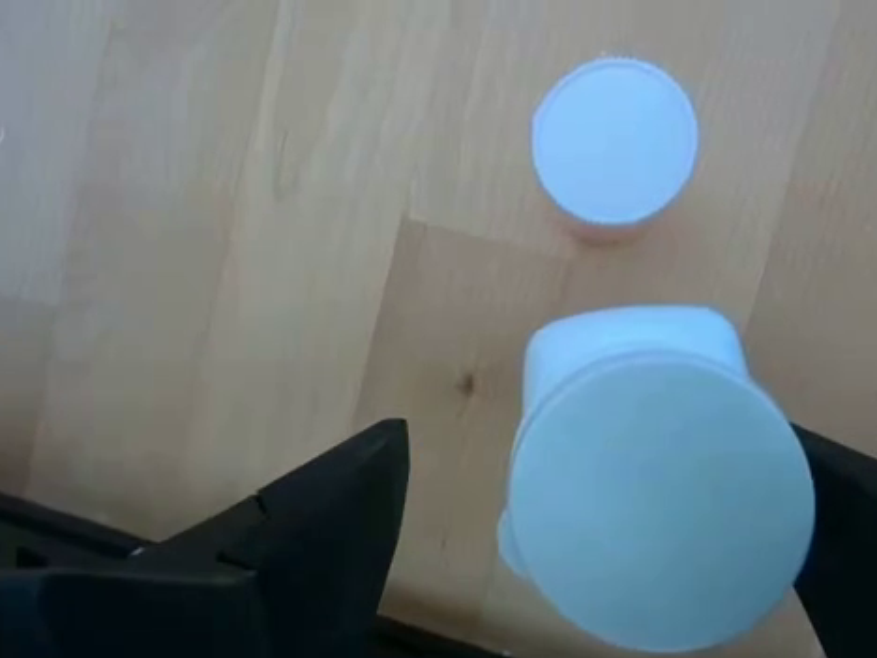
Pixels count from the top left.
Prompt: Should a rope on the tiny bottle near (613, 139) be pulled rightwards to centre it in the frame?
A: yes
B: no
Response: B

Prompt: To spot the tiny bottle near (613, 139) near the beginning of an edge-to-edge sweep of the photo, should the sweep begin at the left or right edge?
A: left
B: right
Response: B

Prompt: In pixel coordinates with the origin at the top-left and y increasing downward, which has the larger y value: the large white-capped bottle near (653, 497) or the tiny bottle near (613, 139)?
A: the large white-capped bottle
B: the tiny bottle
Response: A

